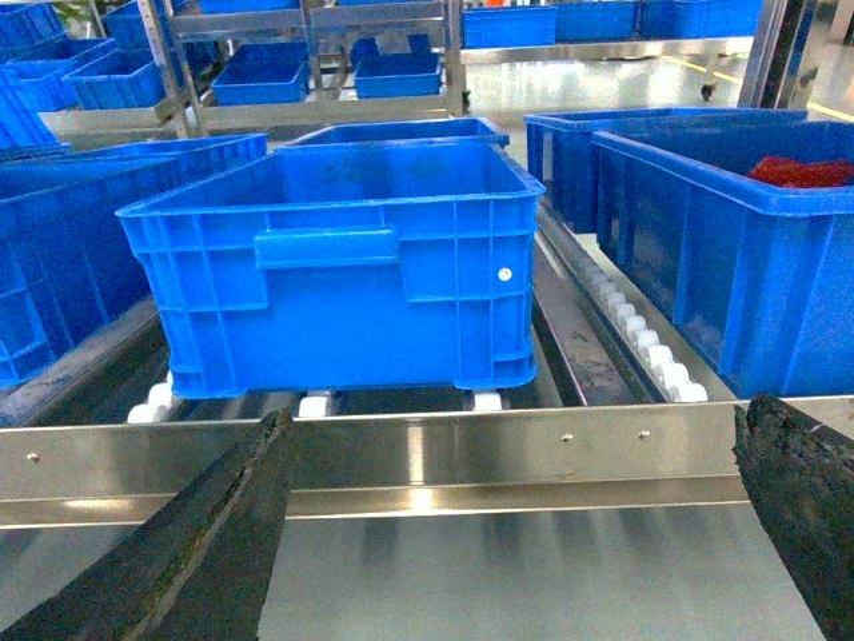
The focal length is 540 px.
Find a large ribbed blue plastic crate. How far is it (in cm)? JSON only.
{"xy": [315, 266], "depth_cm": 38.6}
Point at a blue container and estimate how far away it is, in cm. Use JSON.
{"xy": [562, 152], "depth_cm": 88.3}
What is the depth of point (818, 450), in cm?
7.9
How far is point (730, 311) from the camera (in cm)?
42.8
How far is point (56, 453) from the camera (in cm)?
42.5
